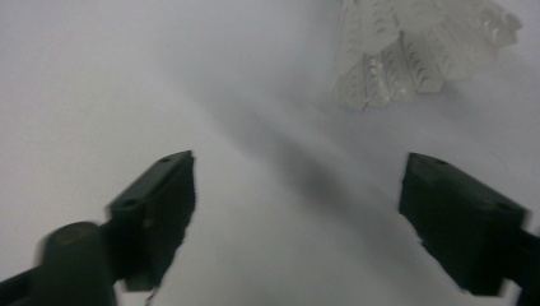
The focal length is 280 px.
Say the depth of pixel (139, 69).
15.0 centimetres
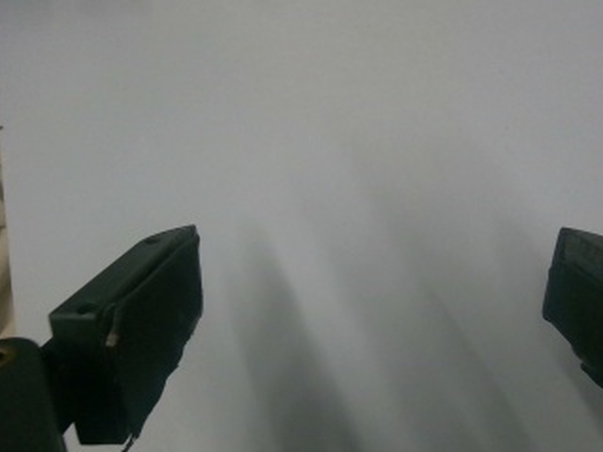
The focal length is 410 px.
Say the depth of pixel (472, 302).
12.8 centimetres
